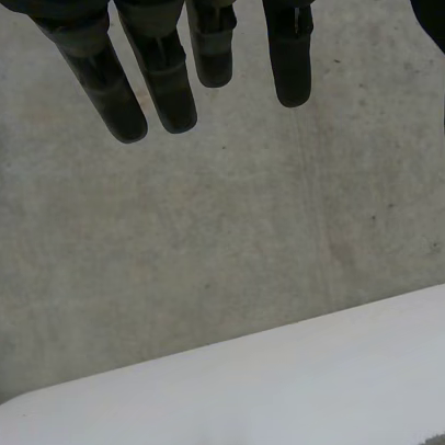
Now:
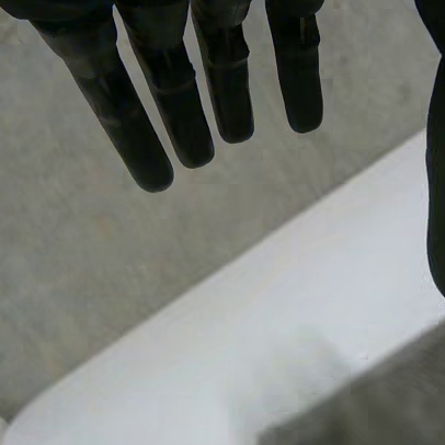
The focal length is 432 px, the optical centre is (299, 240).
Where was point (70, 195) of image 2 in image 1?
[128, 237]
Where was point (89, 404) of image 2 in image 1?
[66, 421]
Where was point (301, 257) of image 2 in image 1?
[293, 361]
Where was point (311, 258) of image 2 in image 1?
[301, 366]
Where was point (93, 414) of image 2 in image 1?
[67, 432]
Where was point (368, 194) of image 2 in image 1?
[371, 326]
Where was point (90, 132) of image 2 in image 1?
[165, 194]
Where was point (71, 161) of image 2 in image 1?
[140, 211]
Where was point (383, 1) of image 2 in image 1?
[439, 170]
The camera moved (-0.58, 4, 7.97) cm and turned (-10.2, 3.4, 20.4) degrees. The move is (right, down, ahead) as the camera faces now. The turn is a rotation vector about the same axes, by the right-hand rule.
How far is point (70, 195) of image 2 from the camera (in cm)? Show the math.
Match in image 1: (128, 237)
Lens distortion: small
Without the rotation = (128, 237) rotated by (10.2, -3.4, -20.4) degrees = (94, 227)
Shift in y = 227 - 195 = 32 px
Pixels from centre = 227 - 240 = -13 px
Depth = (focal length · move down - pixels from centre · move ahead) / shift = (432 · 4 - (-13) · 7.97) / 32 = (1728 - (-103.61)) / 32 = 1831.61 / 32 = 57.2 cm
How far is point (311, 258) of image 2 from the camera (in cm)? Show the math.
Match in image 1: (301, 366)
Lens distortion: small
Without the rotation = (301, 366) rotated by (10.2, -3.4, -20.4) degrees = (305, 284)
Shift in y = 284 - 258 = 26 px
Pixels from centre = 284 - 240 = 44 px
Depth = (focal length · move down - pixels from centre · move ahead) / shift = (432 · 4 - 44 · 7.97) / 26 = (1728 - 350.68) / 26 = 1377.32 / 26 = 53.0 cm
